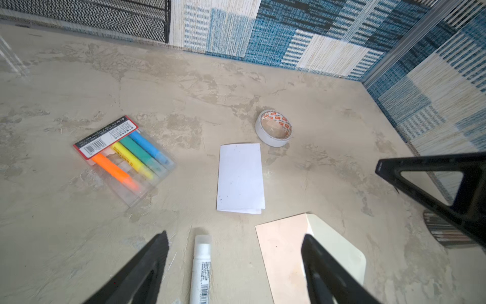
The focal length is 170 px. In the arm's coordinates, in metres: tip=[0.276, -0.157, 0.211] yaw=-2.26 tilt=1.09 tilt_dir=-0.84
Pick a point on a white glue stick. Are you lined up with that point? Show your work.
White glue stick: pixel (201, 263)
Going straight down, the gripper lands at: (197, 262)
Error right in the picture ≈ 0.006 m
Error up in the picture ≈ -0.001 m
Picture right, in the arm's axes = (cos(yaw), sin(yaw)) = (cos(-2.26), sin(-2.26)) = (-0.636, -0.772)
Picture up, in the arm's axes = (-sin(yaw), cos(yaw)) = (0.772, -0.636)
Move = error right · picture right + error up · picture up = 0.006 · (-0.636, -0.772) + (-0.001) · (0.772, -0.636) = (-0.005, -0.004) m
Goal = tip + move = (0.276, -0.157) + (-0.005, -0.004) = (0.271, -0.161) m
Distance to move = √((-0.005)² + (-0.004)²) = 0.006 m
Lined up (within 0.02 m)? 0.006 < 0.02, so yes
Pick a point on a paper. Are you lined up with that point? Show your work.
Paper: pixel (240, 177)
Going straight down, the gripper lands at: (197, 262)
Error right in the picture ≈ 0.067 m
Error up in the picture ≈ 0.126 m
Picture right, in the arm's axes = (cos(yaw), sin(yaw)) = (cos(-2.26), sin(-2.26)) = (-0.636, -0.772)
Picture up, in the arm's axes = (-sin(yaw), cos(yaw)) = (0.772, -0.636)
Move = error right · picture right + error up · picture up = 0.067 · (-0.636, -0.772) + 0.126 · (0.772, -0.636) = (0.055, -0.132) m
Goal = tip + move = (0.276, -0.157) + (0.055, -0.132) = (0.331, -0.289) m
Distance to move = √(0.055² + (-0.132)²) = 0.143 m
Lined up (within 0.02 m)? 0.143 ≥ 0.02, so no
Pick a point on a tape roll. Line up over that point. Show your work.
Tape roll: pixel (272, 125)
Going straight down, the gripper lands at: (197, 262)
Error right in the picture ≈ 0.164 m
Error up in the picture ≈ 0.281 m
Picture right, in the arm's axes = (cos(yaw), sin(yaw)) = (cos(-2.26), sin(-2.26)) = (-0.636, -0.772)
Picture up, in the arm's axes = (-sin(yaw), cos(yaw)) = (0.772, -0.636)
Move = error right · picture right + error up · picture up = 0.164 · (-0.636, -0.772) + 0.281 · (0.772, -0.636) = (0.113, -0.305) m
Goal = tip + move = (0.276, -0.157) + (0.113, -0.305) = (0.389, -0.462) m
Distance to move = √(0.113² + (-0.305)²) = 0.325 m
Already lined up (within 0.02 m)? 0.325 ≥ 0.02, so no
